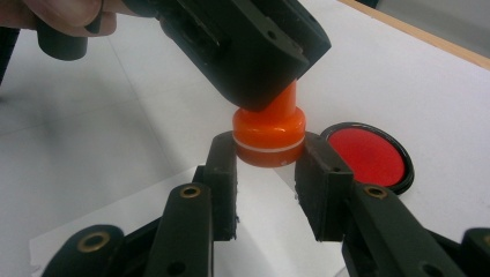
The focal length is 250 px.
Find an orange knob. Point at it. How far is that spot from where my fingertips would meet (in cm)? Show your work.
Where the fingertips would meet: pixel (264, 152), depth ≈ 11.2 cm
Orange knob: pixel (269, 129), depth ≈ 7.1 cm
Ahead = object depth − fingertip depth = 7.1 − 11.2 = -4.1 cm
Right of the fingertips ≈ -0.2 cm
Down from the fingertips ≈ -0.9 cm
Straight-line distance = √(ahead² + right² + down²) = √((-4.1)² + (-0.2)² + (-0.9)²) = 4.2 cm
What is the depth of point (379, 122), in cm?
22.8
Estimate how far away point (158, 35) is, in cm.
30.9
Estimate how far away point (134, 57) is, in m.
0.272
